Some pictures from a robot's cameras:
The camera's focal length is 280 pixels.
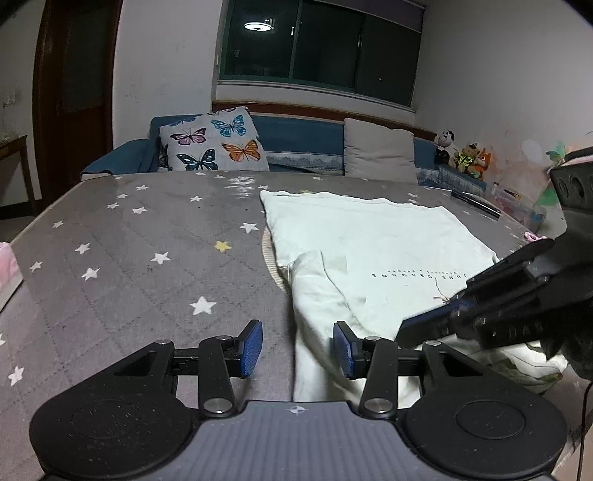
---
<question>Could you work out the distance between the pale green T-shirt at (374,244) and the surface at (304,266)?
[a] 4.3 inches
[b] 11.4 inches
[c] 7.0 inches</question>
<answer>c</answer>
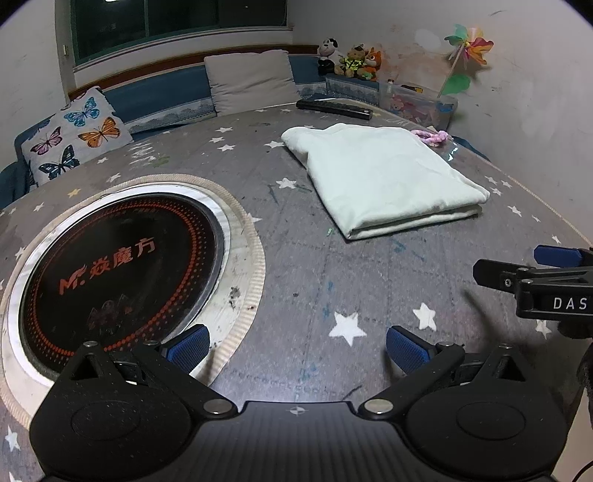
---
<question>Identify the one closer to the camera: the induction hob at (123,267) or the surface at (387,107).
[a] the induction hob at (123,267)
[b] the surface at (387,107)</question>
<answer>a</answer>
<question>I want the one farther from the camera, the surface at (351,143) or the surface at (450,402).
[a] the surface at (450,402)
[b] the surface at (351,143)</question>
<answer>b</answer>
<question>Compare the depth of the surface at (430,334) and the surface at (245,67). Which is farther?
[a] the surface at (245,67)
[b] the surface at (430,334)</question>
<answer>a</answer>
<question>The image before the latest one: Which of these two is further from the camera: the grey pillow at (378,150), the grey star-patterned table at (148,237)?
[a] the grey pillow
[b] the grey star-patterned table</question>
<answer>a</answer>
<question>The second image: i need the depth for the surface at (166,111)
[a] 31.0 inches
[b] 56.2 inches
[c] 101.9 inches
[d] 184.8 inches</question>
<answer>b</answer>
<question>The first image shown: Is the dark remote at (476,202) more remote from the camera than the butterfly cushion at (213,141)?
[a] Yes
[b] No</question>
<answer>b</answer>
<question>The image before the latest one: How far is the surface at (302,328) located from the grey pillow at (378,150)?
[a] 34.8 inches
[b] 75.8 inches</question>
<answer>b</answer>
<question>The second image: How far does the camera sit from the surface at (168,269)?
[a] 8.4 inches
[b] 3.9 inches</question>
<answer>a</answer>
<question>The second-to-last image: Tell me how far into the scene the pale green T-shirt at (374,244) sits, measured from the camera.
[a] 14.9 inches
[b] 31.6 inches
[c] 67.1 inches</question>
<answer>a</answer>
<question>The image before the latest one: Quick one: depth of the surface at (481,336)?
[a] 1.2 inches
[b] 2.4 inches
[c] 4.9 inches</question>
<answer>c</answer>
